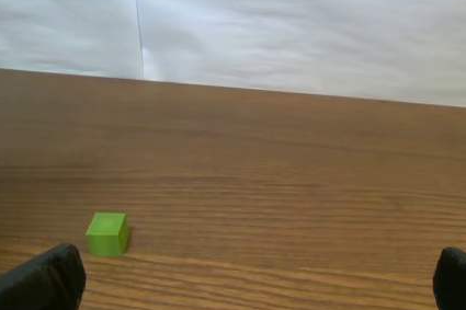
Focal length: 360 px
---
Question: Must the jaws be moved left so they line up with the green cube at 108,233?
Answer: yes

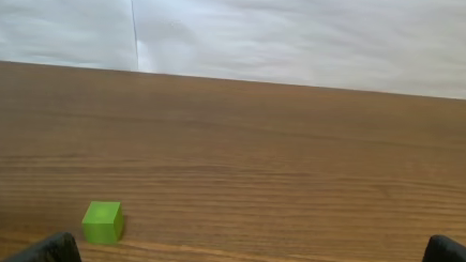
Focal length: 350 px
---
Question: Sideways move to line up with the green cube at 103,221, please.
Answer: Should be 5.0 inches to the left.

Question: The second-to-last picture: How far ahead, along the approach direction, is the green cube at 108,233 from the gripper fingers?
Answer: That'd be 6.2 inches.

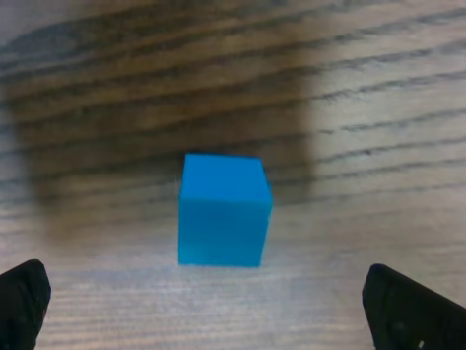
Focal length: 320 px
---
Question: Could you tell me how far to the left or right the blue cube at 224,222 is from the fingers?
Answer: Should be 0.2 inches to the right.

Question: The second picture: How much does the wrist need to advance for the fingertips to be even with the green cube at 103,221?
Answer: The green cube at 103,221 is 6.2 inches ahead.

